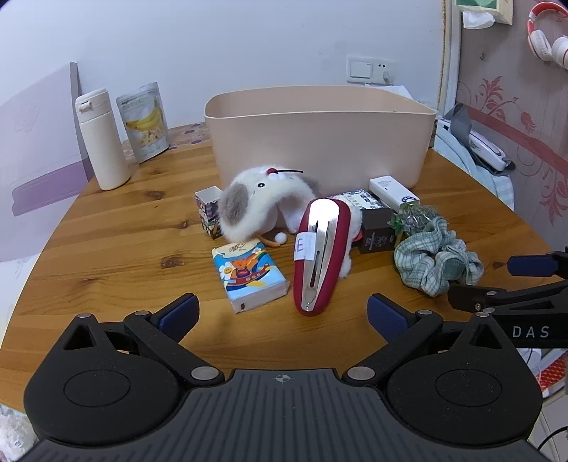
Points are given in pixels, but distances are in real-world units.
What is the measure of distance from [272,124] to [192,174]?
0.219 meters

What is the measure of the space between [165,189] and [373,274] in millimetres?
323

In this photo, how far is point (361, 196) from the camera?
29.4cm

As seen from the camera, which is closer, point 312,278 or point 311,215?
point 312,278

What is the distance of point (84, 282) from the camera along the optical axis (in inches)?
9.18

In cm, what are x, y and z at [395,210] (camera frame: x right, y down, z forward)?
(12.2, -2.4, 26.7)

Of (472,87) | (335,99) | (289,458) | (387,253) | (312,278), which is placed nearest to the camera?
(289,458)

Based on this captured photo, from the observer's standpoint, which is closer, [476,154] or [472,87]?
[476,154]

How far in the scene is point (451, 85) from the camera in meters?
0.696

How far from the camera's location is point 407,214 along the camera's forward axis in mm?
240

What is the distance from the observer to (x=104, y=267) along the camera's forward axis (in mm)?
251

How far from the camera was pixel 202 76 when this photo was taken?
0.606m

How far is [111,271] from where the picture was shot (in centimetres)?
24.6

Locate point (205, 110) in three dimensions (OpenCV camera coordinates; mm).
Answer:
(-93, -148, 289)

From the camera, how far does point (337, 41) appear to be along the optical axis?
0.609 m

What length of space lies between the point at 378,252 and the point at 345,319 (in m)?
0.089

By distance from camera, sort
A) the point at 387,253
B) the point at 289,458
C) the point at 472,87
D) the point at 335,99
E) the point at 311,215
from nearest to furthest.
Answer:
the point at 289,458
the point at 311,215
the point at 387,253
the point at 335,99
the point at 472,87

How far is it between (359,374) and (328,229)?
167mm

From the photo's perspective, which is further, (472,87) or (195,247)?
(472,87)

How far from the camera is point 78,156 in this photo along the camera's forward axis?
1.774ft

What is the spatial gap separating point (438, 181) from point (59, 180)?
2.998 feet

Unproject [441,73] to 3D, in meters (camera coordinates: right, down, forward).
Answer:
(0.578, -0.578, 0.704)

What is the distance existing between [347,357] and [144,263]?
219mm
